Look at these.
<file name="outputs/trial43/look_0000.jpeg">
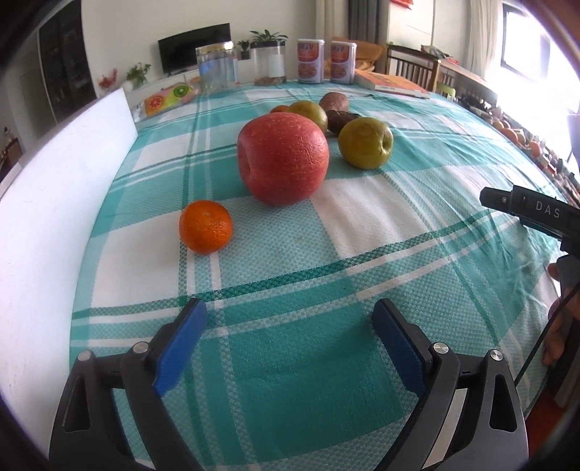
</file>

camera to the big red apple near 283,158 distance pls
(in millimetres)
124 millimeters

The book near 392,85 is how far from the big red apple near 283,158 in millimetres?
524 millimeters

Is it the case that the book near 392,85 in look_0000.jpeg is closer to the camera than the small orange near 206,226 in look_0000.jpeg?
no

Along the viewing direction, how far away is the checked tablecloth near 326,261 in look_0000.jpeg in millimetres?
135 millimeters

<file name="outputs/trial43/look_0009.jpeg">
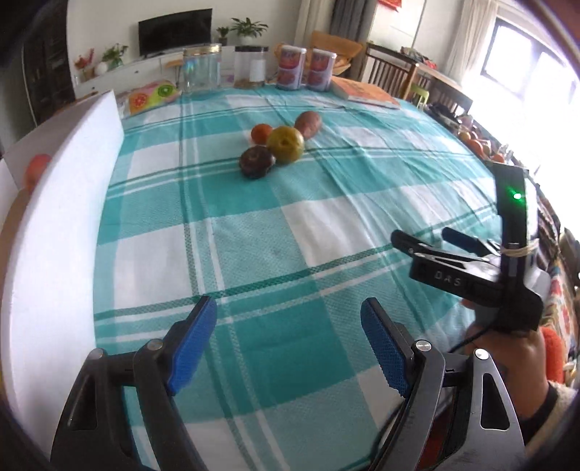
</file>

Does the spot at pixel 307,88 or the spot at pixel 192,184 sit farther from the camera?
the spot at pixel 307,88

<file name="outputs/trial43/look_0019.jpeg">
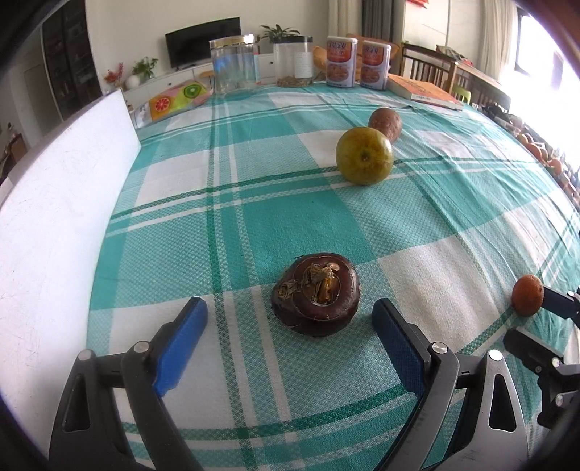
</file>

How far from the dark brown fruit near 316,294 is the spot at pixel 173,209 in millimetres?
137 millimeters

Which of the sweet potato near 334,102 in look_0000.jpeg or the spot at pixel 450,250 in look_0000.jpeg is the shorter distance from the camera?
the spot at pixel 450,250 in look_0000.jpeg

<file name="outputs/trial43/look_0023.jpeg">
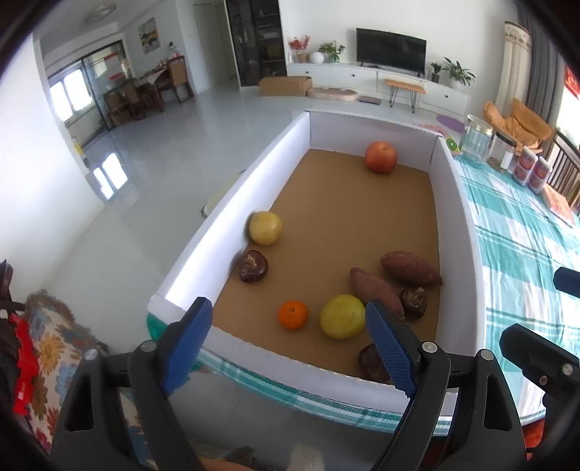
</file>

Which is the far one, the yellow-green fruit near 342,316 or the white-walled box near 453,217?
the white-walled box

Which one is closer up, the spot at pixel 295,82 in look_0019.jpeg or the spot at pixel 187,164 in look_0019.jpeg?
the spot at pixel 187,164 in look_0019.jpeg

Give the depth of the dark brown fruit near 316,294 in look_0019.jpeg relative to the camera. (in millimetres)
98 millimeters

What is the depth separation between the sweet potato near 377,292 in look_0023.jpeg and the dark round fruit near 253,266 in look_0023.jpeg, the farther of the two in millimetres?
44 millimeters

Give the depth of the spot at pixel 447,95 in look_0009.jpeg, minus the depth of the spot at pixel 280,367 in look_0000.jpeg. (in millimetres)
1923 millimeters

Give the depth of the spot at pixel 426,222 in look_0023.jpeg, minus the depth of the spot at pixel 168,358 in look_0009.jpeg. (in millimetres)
261 millimeters

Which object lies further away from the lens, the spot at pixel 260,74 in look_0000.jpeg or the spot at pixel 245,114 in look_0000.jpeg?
the spot at pixel 260,74 in look_0000.jpeg

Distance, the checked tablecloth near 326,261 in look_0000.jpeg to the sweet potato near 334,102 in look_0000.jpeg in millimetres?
230 millimeters

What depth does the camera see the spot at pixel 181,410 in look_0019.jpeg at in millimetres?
80 millimeters

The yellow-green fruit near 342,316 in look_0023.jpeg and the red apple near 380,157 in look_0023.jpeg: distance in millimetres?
315 millimeters

